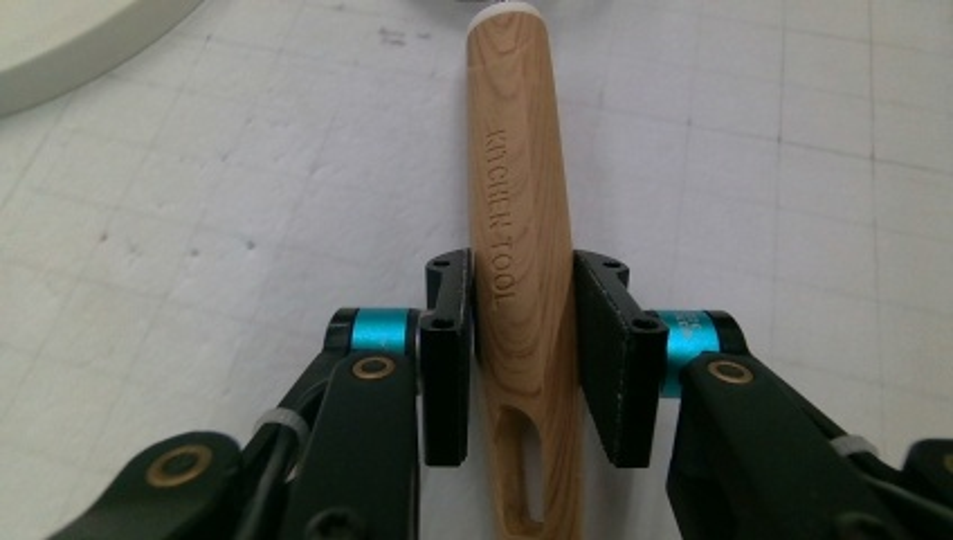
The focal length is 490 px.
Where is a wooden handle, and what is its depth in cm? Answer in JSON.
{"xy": [520, 241], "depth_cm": 9.0}
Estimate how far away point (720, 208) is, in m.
0.124
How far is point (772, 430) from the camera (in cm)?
5.6
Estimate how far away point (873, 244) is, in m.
0.119
